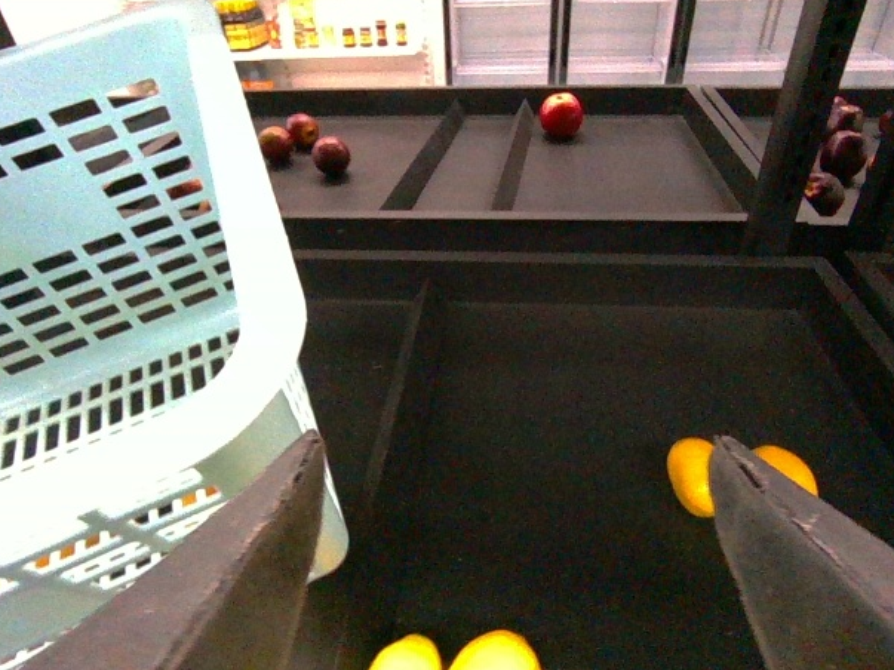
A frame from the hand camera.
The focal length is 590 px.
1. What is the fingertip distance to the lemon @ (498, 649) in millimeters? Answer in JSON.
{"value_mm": 400}
